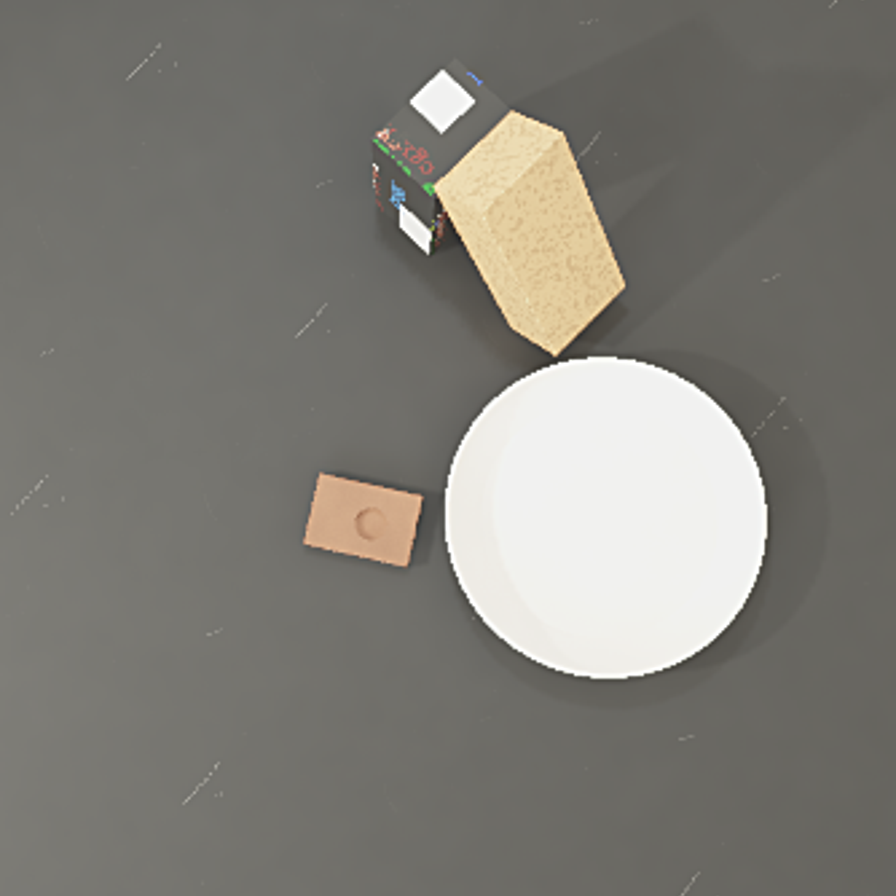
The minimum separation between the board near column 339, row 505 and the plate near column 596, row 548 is 19 millimetres.
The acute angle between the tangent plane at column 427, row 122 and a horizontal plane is 0°.
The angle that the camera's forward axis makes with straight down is 9°.
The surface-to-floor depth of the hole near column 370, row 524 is 4 millimetres.
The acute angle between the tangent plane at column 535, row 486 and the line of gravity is 90°.
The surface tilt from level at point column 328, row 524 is 0°.
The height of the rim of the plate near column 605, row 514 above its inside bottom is 19 millimetres.
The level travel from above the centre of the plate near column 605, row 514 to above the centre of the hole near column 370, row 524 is 136 millimetres.
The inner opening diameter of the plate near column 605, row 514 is 181 millimetres.
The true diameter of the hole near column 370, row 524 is 19 millimetres.
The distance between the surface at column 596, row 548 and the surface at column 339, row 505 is 154 millimetres.
